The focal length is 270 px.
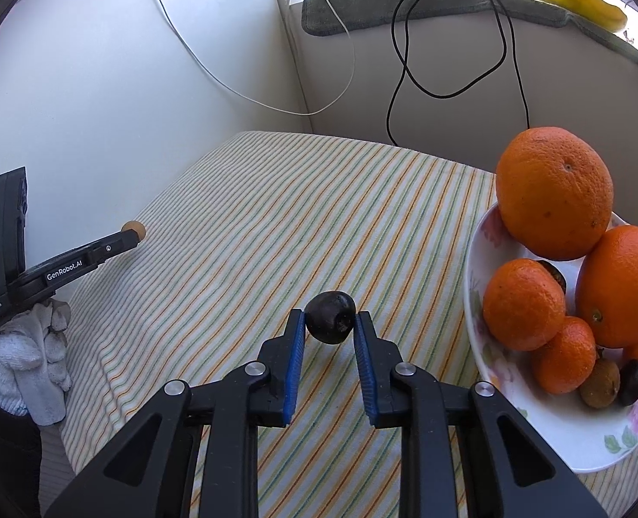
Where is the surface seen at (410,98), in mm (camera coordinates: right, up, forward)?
(141, 250, 341)

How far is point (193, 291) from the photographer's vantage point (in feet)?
0.592

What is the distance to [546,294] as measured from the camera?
0.069m

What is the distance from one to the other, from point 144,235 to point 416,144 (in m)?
0.422

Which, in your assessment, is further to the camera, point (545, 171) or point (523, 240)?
point (523, 240)

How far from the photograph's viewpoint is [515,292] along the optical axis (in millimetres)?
76

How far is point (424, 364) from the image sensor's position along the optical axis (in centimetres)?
11.7

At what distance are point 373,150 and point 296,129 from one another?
29.7 cm

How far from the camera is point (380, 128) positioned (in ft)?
1.365

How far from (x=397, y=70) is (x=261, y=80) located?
0.220 m

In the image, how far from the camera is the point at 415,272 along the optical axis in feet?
0.492

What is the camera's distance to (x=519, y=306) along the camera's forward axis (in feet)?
0.243

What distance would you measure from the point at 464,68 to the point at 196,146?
1.293ft

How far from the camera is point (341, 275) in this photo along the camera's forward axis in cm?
16.2

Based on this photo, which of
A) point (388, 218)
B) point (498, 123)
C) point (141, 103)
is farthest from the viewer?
point (498, 123)

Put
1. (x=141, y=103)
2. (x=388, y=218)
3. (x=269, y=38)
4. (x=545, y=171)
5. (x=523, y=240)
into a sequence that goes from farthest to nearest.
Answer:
(x=269, y=38), (x=141, y=103), (x=388, y=218), (x=523, y=240), (x=545, y=171)

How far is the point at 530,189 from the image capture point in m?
0.088

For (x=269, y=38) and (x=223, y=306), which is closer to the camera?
(x=223, y=306)

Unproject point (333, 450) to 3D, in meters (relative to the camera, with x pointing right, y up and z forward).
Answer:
(0.006, -0.089, 0.099)

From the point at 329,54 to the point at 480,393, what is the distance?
18.85 inches

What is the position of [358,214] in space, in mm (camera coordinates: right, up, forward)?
(28, 32, 188)

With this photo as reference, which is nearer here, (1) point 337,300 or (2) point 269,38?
(1) point 337,300

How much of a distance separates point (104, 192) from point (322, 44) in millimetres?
397
